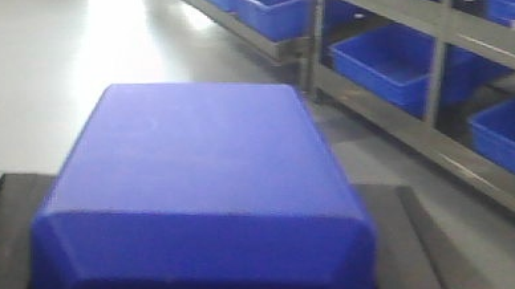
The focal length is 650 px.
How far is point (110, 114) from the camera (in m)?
0.10
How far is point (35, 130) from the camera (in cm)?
238.6
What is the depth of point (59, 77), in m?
2.86
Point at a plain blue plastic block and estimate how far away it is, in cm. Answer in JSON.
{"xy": [203, 233], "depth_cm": 7.5}
